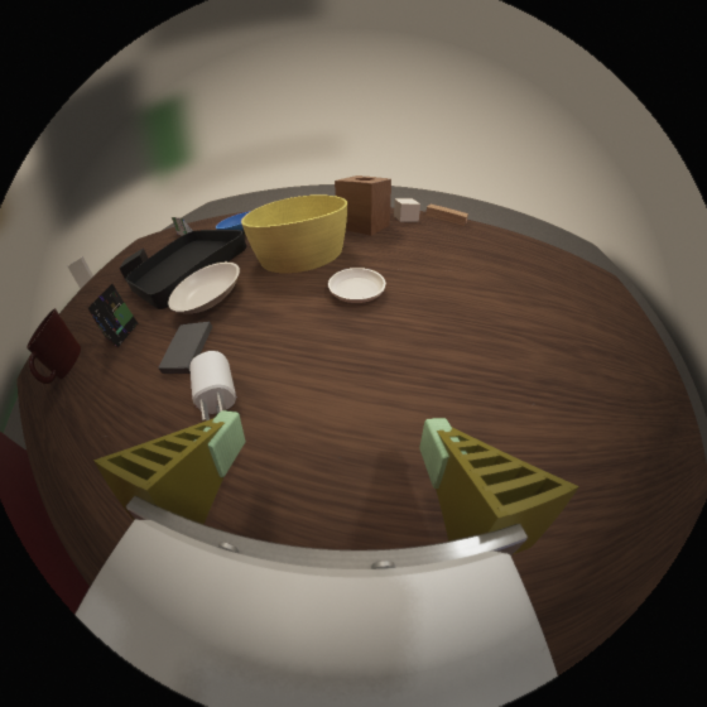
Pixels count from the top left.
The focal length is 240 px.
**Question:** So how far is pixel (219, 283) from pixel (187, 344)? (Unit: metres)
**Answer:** 0.101 meters

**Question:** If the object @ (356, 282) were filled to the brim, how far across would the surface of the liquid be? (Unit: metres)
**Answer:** 0.049 meters

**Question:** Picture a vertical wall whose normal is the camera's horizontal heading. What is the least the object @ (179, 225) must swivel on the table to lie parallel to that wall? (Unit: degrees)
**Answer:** 39 degrees

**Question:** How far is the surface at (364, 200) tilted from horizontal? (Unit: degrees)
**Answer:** 90 degrees

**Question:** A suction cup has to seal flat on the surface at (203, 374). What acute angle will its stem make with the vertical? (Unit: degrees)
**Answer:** 2 degrees

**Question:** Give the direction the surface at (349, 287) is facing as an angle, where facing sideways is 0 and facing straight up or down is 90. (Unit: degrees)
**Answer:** 90 degrees

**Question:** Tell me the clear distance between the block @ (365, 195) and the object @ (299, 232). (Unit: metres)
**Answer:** 0.026 meters

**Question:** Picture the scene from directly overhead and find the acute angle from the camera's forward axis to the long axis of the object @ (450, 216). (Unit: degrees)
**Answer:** 58 degrees

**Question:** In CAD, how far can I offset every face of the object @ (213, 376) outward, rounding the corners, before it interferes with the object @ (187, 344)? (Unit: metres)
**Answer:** 0.018 meters

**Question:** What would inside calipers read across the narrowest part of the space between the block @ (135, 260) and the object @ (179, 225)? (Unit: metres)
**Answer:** 0.100 meters

